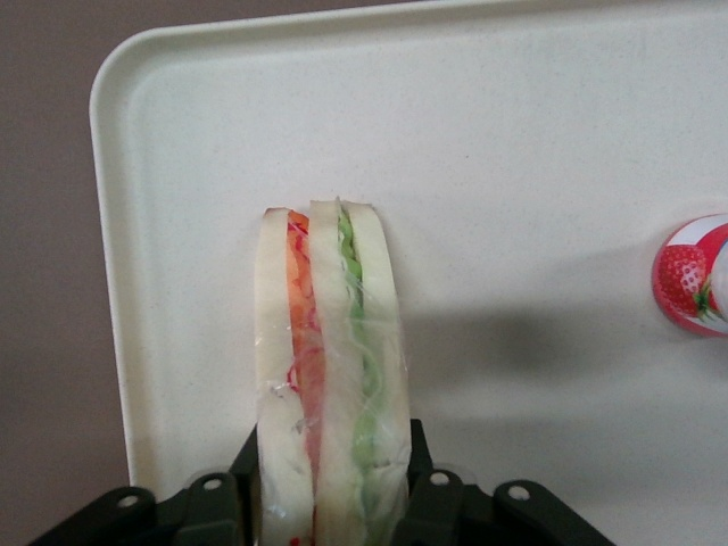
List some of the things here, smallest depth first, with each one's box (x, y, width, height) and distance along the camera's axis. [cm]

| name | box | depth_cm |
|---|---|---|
| red strawberry container | [652, 214, 76, 123] | 16.2 |
| white tray | [91, 0, 637, 546] | 18.4 |

